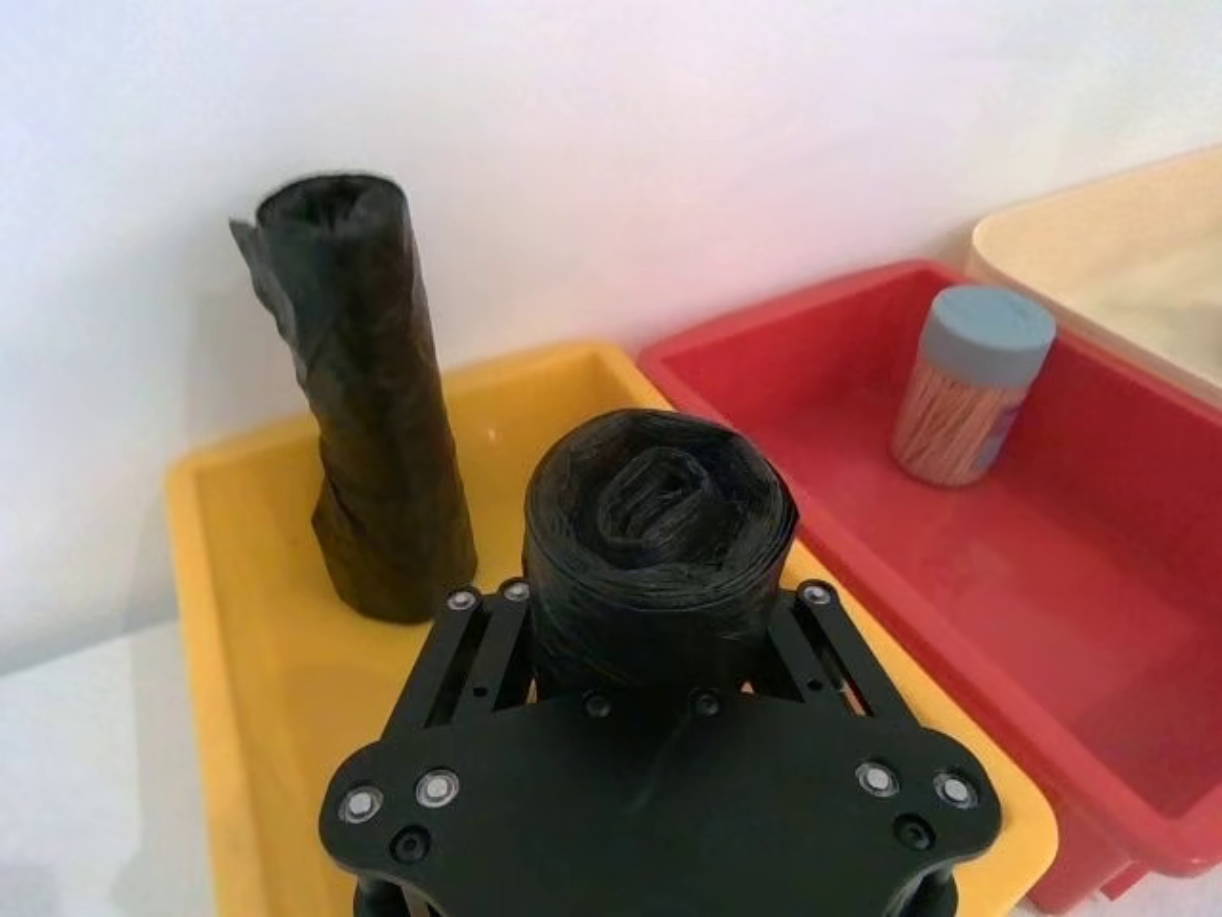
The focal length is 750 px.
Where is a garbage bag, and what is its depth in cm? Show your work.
Location: (659, 516)
Opposite edges: (654, 412), (665, 687)
Size in the image = √((665 − 654)² + (687 − 412)²) = 275 px
Physical size ≈ 4.9 cm
Distance from the camera = focal length × physical size / size in the image = 750 × 4.9 / 275 = 13.4 cm
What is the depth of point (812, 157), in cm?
33.1
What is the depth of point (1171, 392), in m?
0.297
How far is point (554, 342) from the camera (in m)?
0.320
